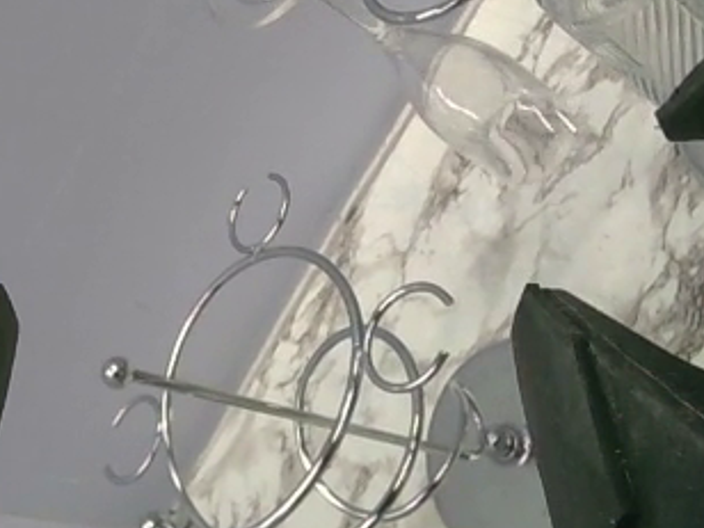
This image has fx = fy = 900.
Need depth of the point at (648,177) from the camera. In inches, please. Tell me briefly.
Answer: The range from the camera to the point at (648,177) is 23.2 inches.
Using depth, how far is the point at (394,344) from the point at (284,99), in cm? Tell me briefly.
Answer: The distance from the point at (394,344) to the point at (284,99) is 21.6 centimetres.
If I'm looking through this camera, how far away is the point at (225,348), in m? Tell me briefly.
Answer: Seen from the camera, the point at (225,348) lies at a depth of 0.810 metres.
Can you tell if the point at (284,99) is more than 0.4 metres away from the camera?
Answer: yep
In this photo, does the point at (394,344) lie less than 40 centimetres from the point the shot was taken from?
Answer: nope
